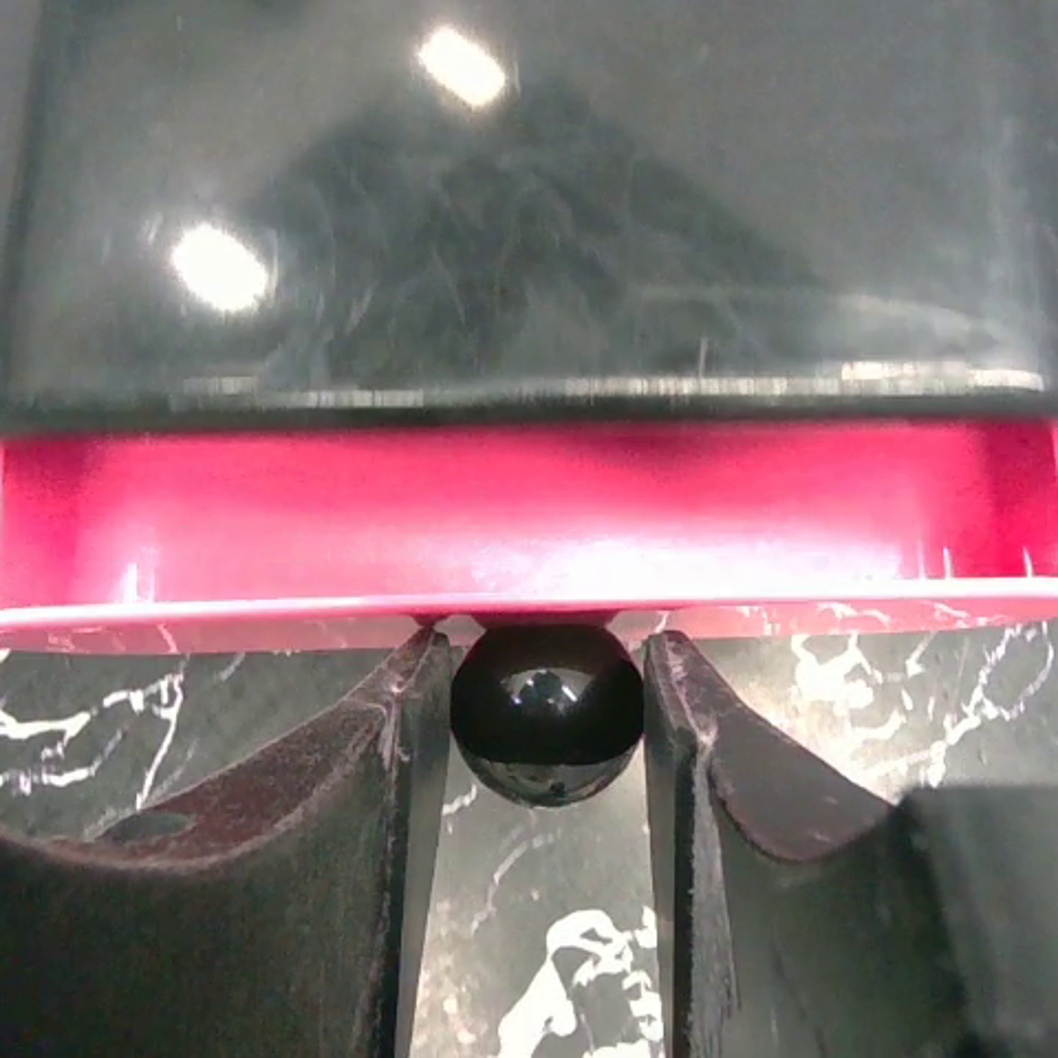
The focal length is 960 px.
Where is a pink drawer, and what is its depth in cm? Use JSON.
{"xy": [521, 530], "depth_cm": 15.7}
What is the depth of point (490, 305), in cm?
12.8
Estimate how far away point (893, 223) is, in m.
0.134
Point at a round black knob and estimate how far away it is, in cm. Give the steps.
Pixel: (547, 717)
Endpoints: (546, 624), (546, 805)
Span in the image = 805 - 624 = 181 px
Actual span ~ 2.7 cm
Distance from the camera = focal length * actual span / span in the image = 960 * 2.7 / 181 = 14.3 cm
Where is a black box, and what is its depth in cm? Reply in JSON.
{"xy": [521, 199], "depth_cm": 13.1}
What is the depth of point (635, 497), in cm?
15.9
